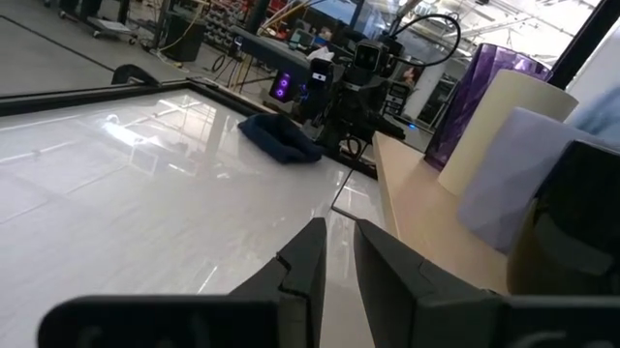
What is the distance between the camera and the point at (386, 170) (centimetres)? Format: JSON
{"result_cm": 30.3}

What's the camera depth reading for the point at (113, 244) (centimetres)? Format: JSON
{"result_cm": 27.2}

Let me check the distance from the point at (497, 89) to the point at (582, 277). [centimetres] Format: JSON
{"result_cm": 21.2}

